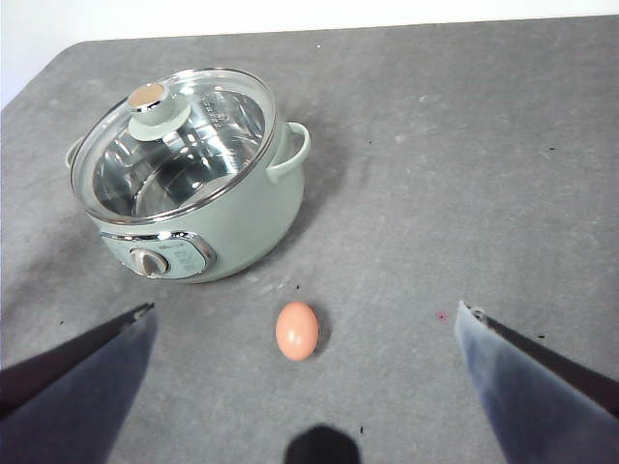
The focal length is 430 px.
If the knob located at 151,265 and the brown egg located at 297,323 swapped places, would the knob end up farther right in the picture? yes
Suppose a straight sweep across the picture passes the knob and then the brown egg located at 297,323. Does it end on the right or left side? right
